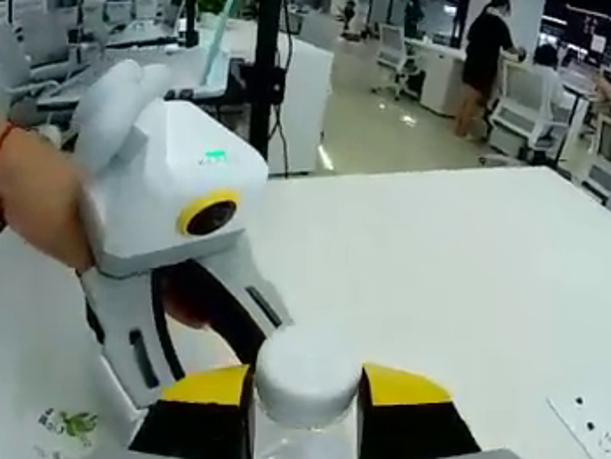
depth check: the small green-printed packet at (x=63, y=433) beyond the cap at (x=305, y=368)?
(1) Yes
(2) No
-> 1
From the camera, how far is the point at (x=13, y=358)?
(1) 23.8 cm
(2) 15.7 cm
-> 1
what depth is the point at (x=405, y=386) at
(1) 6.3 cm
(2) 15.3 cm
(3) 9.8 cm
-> 3
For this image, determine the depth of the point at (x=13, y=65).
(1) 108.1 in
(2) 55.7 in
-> 2
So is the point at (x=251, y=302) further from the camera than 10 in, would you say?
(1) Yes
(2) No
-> 2
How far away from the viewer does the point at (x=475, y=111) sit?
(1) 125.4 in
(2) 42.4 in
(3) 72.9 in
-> 1
